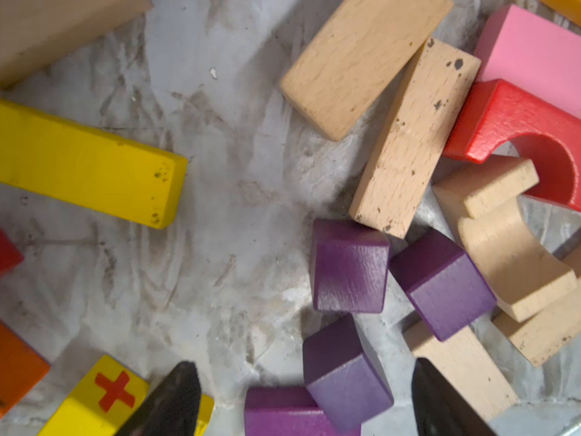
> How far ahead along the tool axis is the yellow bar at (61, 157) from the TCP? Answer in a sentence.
Only counting the approach direction, the yellow bar at (61, 157) is forward of the fingertip plane by 2.1 in.
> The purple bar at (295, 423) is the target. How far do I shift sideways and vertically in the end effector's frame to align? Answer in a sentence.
The in-plane displacement from the gripper axis to the purple bar at (295, 423) amounts to 0.2 in left and 2.9 in down.
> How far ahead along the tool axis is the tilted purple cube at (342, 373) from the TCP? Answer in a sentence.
Only counting the approach direction, the tilted purple cube at (342, 373) is forward of the fingertip plane by 1.0 in.
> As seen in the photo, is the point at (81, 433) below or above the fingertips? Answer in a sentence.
The point at (81, 433) appears below the fingertips in the photo.
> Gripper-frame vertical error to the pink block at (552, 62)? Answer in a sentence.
The up/down move of the end effector in its own frame that lines it up with the pink block at (552, 62) is 3.1 in up.
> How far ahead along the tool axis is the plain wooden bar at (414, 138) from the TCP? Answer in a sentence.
Only counting the approach direction, the plain wooden bar at (414, 138) is forward of the fingertip plane by 2.5 in.
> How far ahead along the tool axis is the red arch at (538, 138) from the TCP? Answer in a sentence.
Only counting the approach direction, the red arch at (538, 138) is forward of the fingertip plane by 2.2 in.
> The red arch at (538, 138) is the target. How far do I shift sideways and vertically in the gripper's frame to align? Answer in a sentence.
The alignment correction needed for the red arch at (538, 138) in gripper coordinates is 3.6 in right and 2.1 in up.
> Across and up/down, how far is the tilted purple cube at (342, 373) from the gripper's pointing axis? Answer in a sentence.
The sideways and vertical offset from the gripper's axis to the tilted purple cube at (342, 373) is 0.6 in right and 1.4 in down.
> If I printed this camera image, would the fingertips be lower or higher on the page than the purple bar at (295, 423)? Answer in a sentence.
In the camera image, the fingertips appear higher than the purple bar at (295, 423).
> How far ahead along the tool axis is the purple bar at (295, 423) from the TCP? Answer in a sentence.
Only counting the approach direction, the purple bar at (295, 423) is forward of the fingertip plane by 1.1 in.
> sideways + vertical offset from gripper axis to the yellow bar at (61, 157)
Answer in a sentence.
In gripper coordinates, pointing the fingers straight at the yellow bar at (61, 157) calls for a shift of 3.8 in left and 1.8 in up.
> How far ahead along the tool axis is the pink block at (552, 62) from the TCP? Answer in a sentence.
Only counting the approach direction, the pink block at (552, 62) is forward of the fingertip plane by 2.7 in.
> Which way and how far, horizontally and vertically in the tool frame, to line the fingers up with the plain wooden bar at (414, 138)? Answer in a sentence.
To center the plain wooden bar at (414, 138) on the tool axis, the gripper moves 1.8 in right and 2.0 in up.
